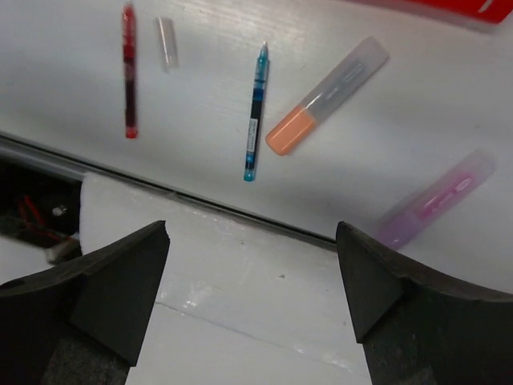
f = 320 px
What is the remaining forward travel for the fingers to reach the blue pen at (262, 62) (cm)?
17.2 centimeters.

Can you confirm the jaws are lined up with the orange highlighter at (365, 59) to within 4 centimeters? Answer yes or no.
No.

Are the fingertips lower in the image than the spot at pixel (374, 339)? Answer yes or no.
No.

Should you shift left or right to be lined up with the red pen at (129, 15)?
Left.

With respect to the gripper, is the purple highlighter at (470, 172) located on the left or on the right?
Right.

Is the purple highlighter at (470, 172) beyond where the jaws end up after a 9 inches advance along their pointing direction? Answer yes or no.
No.

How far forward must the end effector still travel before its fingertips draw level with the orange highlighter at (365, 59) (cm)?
15.9 centimeters.

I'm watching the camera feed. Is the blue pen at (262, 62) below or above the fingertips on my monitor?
Above.

